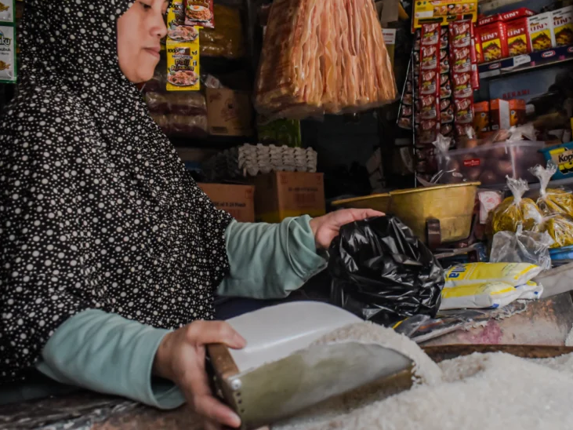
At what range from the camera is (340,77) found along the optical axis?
2.62 metres

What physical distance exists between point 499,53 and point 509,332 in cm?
241

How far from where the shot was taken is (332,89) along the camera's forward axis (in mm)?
2574

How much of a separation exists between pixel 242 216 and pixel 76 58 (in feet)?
6.60

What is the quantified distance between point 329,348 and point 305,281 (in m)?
0.88

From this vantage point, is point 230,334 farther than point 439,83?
No

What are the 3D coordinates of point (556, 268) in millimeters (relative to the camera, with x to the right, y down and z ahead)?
(971, 194, 1958)

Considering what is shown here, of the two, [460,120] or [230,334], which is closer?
[230,334]

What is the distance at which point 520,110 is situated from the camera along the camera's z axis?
325 cm

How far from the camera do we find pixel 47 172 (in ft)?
3.57

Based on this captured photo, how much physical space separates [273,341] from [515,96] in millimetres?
3126

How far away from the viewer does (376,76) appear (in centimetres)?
273

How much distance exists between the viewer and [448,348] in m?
1.08

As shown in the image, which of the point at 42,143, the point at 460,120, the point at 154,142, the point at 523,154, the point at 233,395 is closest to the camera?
the point at 233,395

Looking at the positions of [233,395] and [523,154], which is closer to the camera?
[233,395]

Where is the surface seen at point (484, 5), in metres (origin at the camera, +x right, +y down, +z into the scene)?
(1.27, -1.35, 3.53)

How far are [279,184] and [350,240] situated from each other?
1761 millimetres

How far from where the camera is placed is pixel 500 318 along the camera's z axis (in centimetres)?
141

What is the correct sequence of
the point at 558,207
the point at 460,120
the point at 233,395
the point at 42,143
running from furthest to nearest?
the point at 460,120 → the point at 558,207 → the point at 42,143 → the point at 233,395

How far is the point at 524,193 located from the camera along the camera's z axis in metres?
2.75

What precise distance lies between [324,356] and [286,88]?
1883 millimetres

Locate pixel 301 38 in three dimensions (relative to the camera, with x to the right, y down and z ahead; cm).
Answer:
(7, -78, 249)

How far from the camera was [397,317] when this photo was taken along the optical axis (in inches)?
60.8
